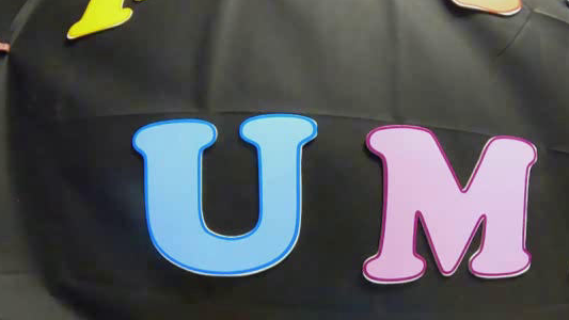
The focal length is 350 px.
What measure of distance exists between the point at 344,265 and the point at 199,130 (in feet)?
1.217

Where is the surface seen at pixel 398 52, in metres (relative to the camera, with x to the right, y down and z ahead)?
(0.209, -0.244, 0.612)

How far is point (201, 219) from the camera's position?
0.584 m

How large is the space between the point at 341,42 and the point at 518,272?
618 mm

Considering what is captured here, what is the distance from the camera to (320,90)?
0.608 meters

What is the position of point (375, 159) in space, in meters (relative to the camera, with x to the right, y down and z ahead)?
(0.155, -0.005, 0.584)

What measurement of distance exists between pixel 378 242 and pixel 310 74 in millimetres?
362

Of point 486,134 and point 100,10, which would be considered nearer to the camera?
point 486,134

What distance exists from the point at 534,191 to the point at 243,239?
57.3 cm

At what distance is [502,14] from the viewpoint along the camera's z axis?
1.998ft

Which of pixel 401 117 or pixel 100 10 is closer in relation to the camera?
pixel 401 117

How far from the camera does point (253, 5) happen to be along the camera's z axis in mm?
646

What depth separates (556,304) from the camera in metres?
0.524

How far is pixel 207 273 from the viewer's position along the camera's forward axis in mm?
575

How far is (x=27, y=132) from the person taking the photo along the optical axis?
2.096 ft

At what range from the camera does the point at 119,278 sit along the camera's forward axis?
58.9 centimetres

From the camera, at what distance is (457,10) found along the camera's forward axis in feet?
2.032

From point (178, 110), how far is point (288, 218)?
302 mm

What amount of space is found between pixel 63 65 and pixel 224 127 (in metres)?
0.462

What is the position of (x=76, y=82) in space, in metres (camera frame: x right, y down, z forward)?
(-0.452, -0.221, 0.646)
